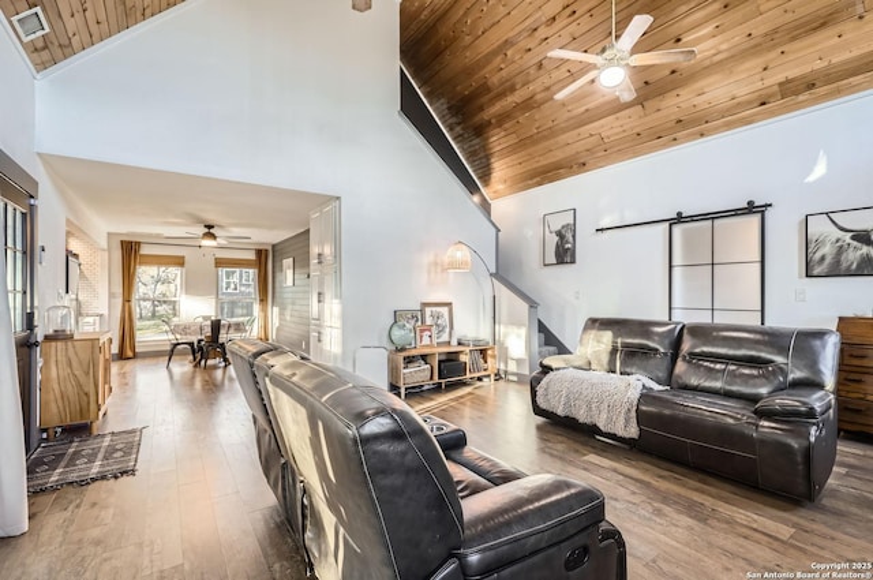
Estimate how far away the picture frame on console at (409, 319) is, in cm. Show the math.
Endpoints: (393, 318), (421, 318)
True span ~ 36.5 cm
Span in pixels = 421 - 393 = 28 px
Focal length ~ 400 px
Distance = focal length * true span / span in pixels = 400 * 36.5 / 28 = 521.4 cm
